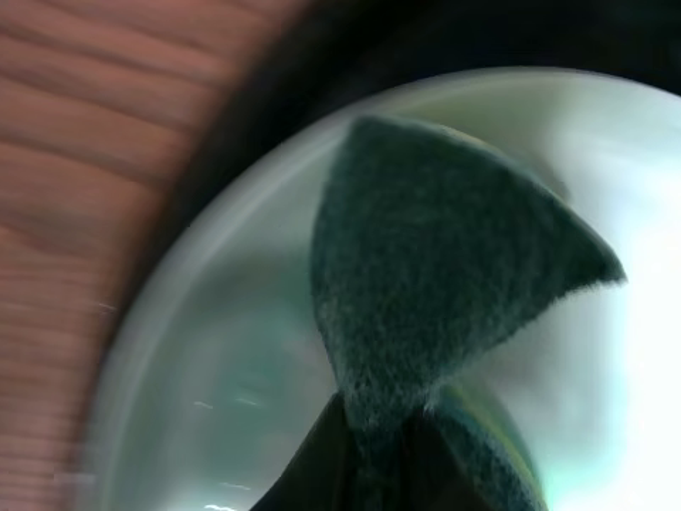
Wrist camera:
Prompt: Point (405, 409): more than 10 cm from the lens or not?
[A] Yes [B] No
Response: [B]

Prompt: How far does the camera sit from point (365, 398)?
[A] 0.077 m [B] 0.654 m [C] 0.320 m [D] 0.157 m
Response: [A]

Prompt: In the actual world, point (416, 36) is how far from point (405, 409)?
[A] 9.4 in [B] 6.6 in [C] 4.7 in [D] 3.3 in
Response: [D]

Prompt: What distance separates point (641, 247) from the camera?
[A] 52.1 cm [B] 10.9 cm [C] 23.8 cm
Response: [B]

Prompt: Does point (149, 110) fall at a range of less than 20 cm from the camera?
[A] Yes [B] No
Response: [A]

